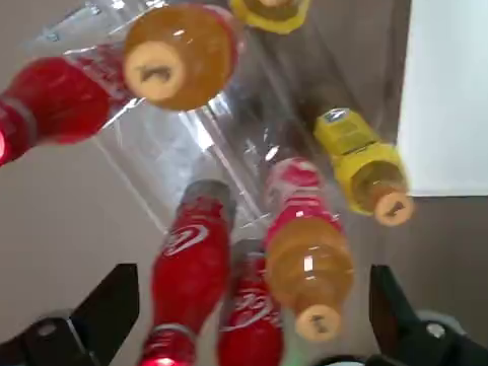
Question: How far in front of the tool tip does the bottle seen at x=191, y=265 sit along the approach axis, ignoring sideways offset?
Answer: About 9.0 cm

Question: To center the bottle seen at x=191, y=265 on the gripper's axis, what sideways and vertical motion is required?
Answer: Left: 4.9 cm, down: 3.9 cm

